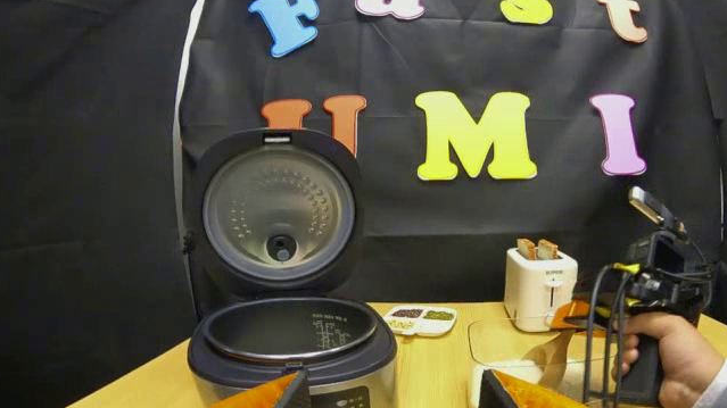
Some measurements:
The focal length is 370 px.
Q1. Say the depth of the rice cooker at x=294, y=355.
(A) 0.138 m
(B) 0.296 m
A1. (B) 0.296 m

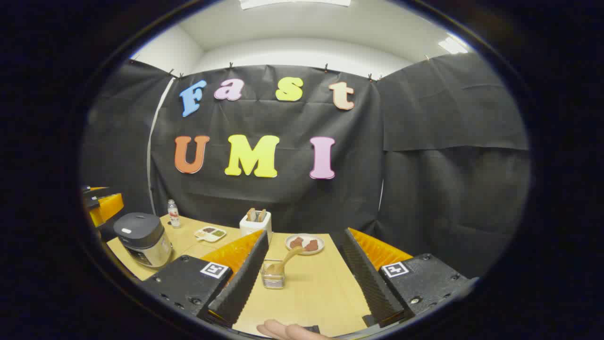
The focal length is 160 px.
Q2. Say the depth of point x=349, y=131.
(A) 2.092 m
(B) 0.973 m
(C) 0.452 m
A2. (B) 0.973 m

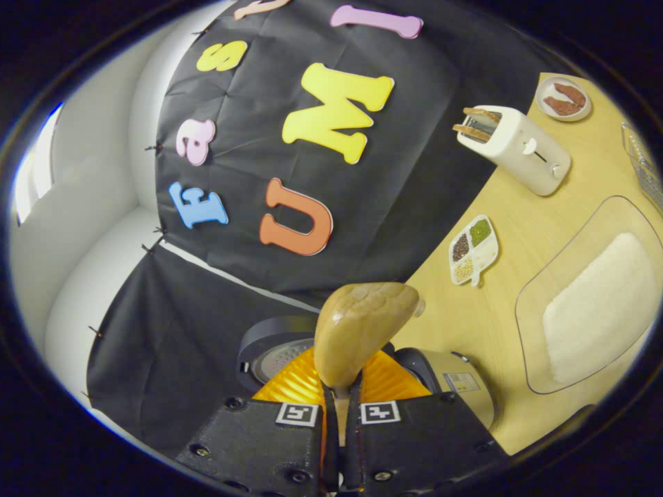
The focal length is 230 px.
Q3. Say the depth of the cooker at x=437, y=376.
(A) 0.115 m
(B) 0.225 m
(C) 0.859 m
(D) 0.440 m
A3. (B) 0.225 m

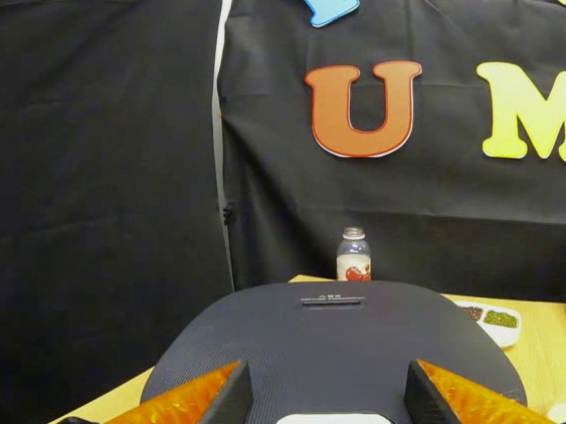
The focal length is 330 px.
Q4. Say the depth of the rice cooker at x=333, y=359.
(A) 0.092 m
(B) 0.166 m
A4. (B) 0.166 m

